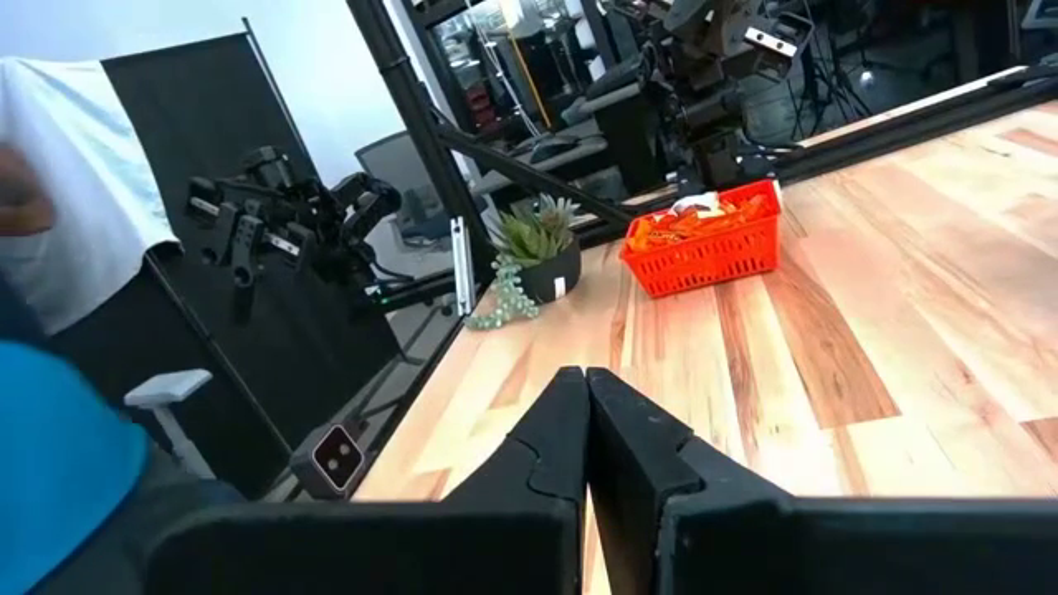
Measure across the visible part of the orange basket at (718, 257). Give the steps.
Real size ≈ 14.1 cm
Opposite edges: (624, 259), (775, 223)
Apparent size = √((775 - 624)² + (259 - 223)²) = 155 px
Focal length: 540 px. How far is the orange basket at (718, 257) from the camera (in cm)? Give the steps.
Depth = focal length · real size / apparent size = 540 · 14.1 / 155 = 49.1 cm
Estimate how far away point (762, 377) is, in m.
0.377
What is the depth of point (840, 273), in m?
0.452
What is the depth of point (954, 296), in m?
0.369
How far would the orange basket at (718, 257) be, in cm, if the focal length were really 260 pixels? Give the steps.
Depth = focal length · real size / apparent size = 260 · 14.1 / 155 = 23.7 cm
